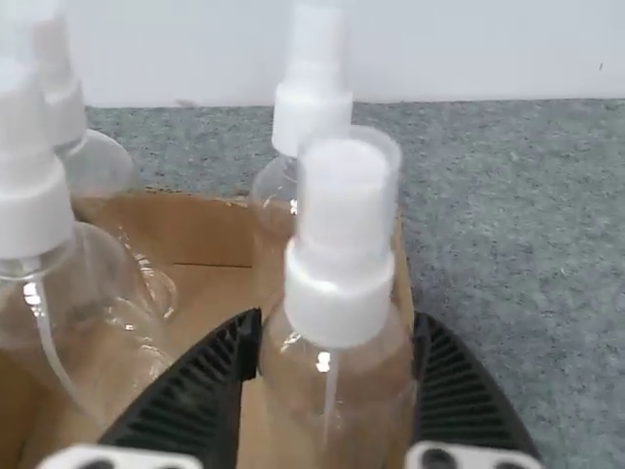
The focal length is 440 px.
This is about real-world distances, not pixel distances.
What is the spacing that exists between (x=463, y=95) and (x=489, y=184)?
134 mm

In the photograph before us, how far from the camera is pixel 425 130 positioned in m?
0.444

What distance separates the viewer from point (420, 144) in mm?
431

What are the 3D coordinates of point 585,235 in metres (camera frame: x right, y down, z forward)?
(0.213, 0.000, 0.356)

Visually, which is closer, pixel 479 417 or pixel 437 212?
pixel 479 417

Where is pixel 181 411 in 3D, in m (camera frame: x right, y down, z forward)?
(-0.029, 0.036, 0.091)

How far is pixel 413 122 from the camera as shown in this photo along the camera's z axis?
450 mm

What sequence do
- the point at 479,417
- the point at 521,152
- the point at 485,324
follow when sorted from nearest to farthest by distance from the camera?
the point at 479,417 → the point at 485,324 → the point at 521,152

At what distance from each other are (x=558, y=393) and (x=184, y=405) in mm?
267

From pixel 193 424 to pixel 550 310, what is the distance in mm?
293

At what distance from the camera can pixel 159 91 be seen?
460 millimetres

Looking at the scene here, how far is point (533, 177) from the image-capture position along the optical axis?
0.402 meters

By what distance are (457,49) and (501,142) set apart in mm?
104

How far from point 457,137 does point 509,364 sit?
0.234 meters

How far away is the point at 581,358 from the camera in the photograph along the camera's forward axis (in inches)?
11.52

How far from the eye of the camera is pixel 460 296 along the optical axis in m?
0.322

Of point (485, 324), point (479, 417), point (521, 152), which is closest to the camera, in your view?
point (479, 417)

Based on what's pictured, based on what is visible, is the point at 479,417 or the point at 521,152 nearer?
the point at 479,417

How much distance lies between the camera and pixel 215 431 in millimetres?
86

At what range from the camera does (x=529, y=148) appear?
0.428 meters

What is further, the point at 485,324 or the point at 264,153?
the point at 264,153

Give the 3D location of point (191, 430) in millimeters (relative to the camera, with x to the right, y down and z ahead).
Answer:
(-25, 38, 86)

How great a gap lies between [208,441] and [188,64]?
0.424 metres
